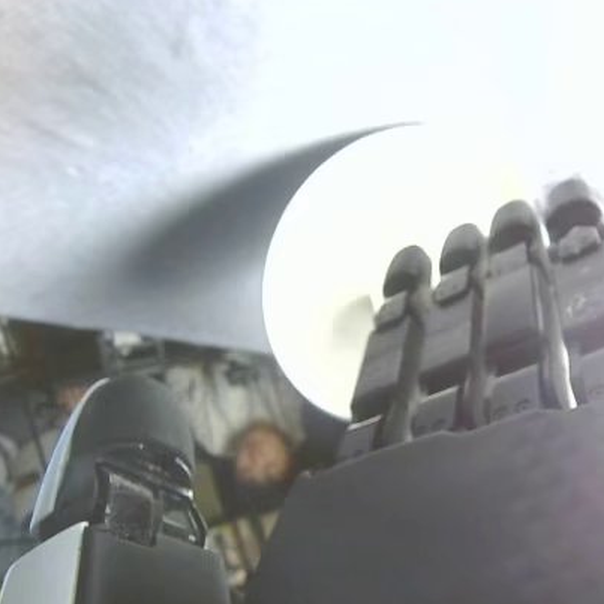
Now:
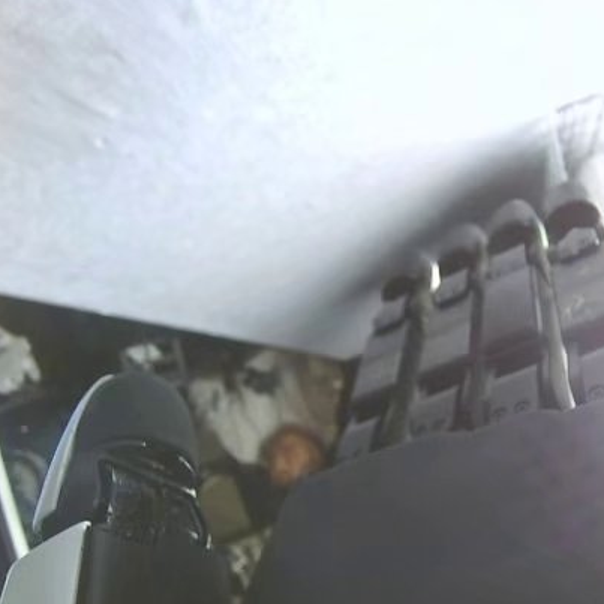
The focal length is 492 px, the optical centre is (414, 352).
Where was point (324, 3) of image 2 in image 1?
[336, 39]
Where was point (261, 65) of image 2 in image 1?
[261, 98]
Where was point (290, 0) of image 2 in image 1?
[297, 35]
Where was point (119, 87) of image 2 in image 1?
[96, 118]
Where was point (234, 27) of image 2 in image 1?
[232, 60]
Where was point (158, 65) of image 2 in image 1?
[142, 96]
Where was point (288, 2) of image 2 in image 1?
[295, 36]
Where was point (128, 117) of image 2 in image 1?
[106, 146]
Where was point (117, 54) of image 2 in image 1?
[95, 85]
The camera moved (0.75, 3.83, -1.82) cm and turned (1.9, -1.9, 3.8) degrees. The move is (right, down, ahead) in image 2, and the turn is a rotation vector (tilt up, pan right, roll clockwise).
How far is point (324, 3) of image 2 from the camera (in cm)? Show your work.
Match in image 1: (336, 39)
Lens distortion: small
Without the rotation = (336, 39) rotated by (-1.9, 1.9, -3.8) degrees = (335, 68)
Parallax in y = 68 − 3 = 65 px
Pixels from centre = 68 − 352 = -284 px
Depth = (focal length × move down − pixels from centre × move ahead) ÷ parallax = (492 × 3.83 − (-284) × (-1.82)) ÷ 65 = (1884.36 − 516.88) ÷ 65 = 1367.48 ÷ 65 = 21.0 cm
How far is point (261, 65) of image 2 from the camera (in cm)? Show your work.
Match in image 1: (261, 98)
Lens distortion: small
Without the rotation = (261, 98) rotated by (-1.9, 1.9, -3.8) degrees = (266, 131)
Parallax in y = 131 − 65 = 66 px
Pixels from centre = 131 − 352 = -221 px
Depth = (focal length × move down − pixels from centre × move ahead) ÷ parallax = (492 × 3.83 − (-221) × (-1.82)) ÷ 66 = (1884.36 − 402.22) ÷ 66 = 1482.14 ÷ 66 = 22.5 cm
